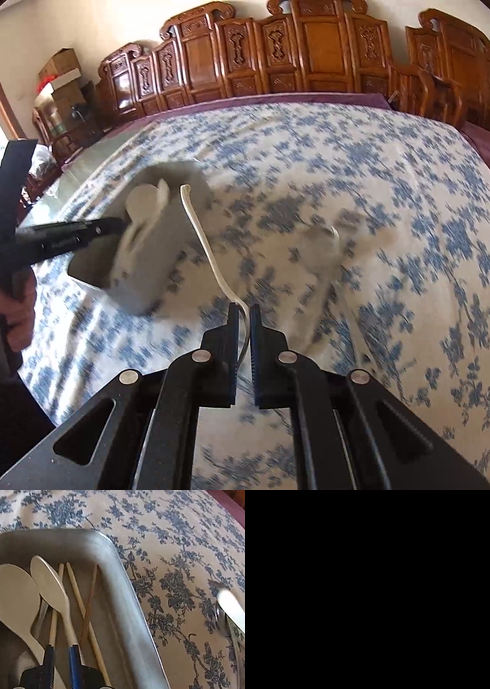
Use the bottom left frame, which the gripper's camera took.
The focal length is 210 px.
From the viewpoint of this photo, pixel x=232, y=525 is 54.5 centimeters away.
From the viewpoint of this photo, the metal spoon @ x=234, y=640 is 25.6 centimeters away.
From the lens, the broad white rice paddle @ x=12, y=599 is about 16.4 centimeters away.
